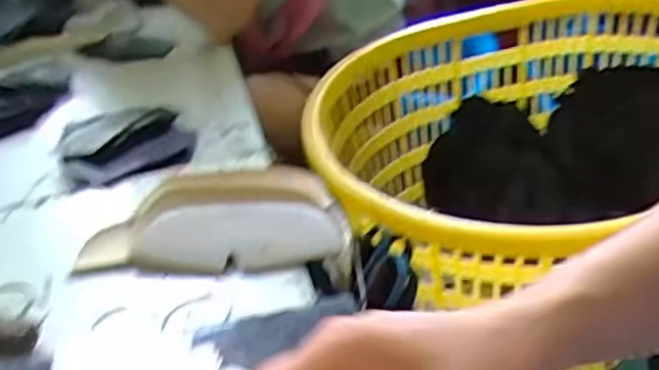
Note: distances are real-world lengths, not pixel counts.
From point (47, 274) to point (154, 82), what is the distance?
0.352 meters

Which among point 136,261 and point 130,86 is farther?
point 130,86

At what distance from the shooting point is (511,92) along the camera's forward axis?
96.1cm

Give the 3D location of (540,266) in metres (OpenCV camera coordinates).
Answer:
(0.189, 0.073, 0.584)

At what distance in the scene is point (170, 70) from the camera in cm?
81.4

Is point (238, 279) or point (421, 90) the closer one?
point (238, 279)

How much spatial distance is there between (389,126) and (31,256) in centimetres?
50.8

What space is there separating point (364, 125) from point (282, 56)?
229 mm

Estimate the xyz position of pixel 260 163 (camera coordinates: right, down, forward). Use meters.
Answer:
(-0.065, -0.021, 0.617)

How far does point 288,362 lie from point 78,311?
10.95 inches

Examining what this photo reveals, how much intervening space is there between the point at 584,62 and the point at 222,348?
29.93 inches

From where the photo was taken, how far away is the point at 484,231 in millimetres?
559

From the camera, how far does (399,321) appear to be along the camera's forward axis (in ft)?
0.884

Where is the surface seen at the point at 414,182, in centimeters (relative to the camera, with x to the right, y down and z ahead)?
(12.9, -0.4, 98.7)

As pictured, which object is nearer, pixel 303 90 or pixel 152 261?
pixel 152 261

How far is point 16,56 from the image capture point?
893 millimetres

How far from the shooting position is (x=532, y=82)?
95.7 centimetres

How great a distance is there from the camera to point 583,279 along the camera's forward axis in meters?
0.281

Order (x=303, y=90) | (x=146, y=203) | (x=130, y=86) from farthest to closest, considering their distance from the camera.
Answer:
(x=303, y=90) > (x=130, y=86) > (x=146, y=203)

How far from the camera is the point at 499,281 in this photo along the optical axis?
1.999ft

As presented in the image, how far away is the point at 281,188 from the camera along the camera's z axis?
0.550m

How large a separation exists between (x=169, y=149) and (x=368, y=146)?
31.6 centimetres

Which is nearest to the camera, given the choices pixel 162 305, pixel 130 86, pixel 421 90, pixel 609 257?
pixel 609 257
